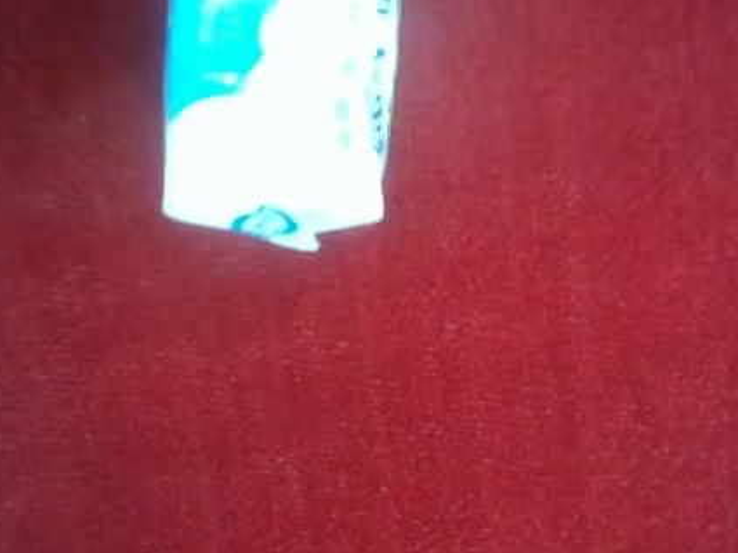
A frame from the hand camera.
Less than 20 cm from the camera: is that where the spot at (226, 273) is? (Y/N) N.
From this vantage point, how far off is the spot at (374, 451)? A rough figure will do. The image puts the spot at (374, 451) at a depth of 32 cm.
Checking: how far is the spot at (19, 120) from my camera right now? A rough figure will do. Seen from the camera, the spot at (19, 120) lies at a depth of 30 cm.
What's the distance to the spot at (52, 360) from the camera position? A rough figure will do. From where the picture was taken, the spot at (52, 360) is about 32 cm away.
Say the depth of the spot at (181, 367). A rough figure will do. The range from the camera to the spot at (181, 367) is 32 cm.
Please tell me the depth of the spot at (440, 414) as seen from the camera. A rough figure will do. Judging by eye, the spot at (440, 414) is 32 cm from the camera.
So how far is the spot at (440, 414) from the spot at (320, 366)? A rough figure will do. A string stretched from the spot at (440, 414) to the spot at (320, 366) would measure 4 cm.
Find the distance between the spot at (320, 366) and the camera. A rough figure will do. The spot at (320, 366) has a depth from the camera of 32 cm.
